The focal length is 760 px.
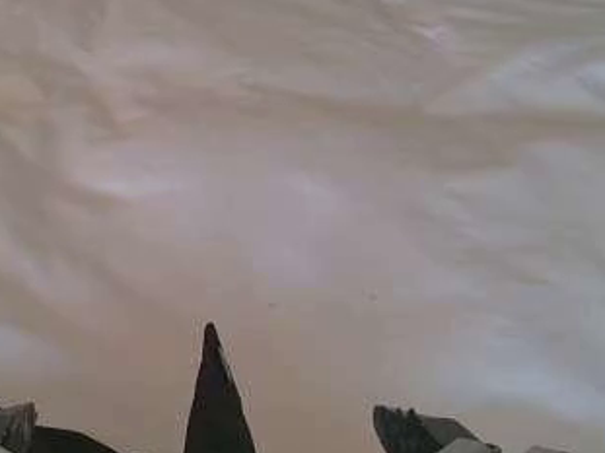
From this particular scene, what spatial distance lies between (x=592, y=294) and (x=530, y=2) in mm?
399

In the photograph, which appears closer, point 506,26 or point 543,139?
point 543,139

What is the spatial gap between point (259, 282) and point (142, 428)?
0.110 meters

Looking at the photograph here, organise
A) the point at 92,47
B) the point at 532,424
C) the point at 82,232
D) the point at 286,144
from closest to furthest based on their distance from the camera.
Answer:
the point at 532,424, the point at 82,232, the point at 286,144, the point at 92,47

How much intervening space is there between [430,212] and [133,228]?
6.92 inches

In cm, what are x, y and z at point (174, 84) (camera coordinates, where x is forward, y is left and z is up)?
(57.1, 9.7, 10.8)

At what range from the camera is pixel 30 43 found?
0.606m

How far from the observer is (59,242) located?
1.401 ft

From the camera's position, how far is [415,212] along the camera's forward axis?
1.536 feet

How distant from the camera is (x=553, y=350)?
39.6 centimetres

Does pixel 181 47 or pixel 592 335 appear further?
pixel 181 47

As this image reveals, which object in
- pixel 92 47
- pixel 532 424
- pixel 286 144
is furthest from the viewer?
pixel 92 47

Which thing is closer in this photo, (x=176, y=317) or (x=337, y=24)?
(x=176, y=317)

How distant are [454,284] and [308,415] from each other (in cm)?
11.7

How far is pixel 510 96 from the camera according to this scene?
58.6 cm

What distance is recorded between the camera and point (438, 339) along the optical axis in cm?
39.6

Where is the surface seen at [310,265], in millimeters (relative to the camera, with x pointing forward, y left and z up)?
(430, -3, -22)

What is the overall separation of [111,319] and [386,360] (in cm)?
14.1

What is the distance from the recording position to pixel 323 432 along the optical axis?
1.148 ft

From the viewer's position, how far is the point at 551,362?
391 millimetres

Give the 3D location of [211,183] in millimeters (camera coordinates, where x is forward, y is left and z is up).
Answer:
(479, 58, 27)

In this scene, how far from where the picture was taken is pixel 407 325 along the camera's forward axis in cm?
40.2

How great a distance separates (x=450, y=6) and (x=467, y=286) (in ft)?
1.281
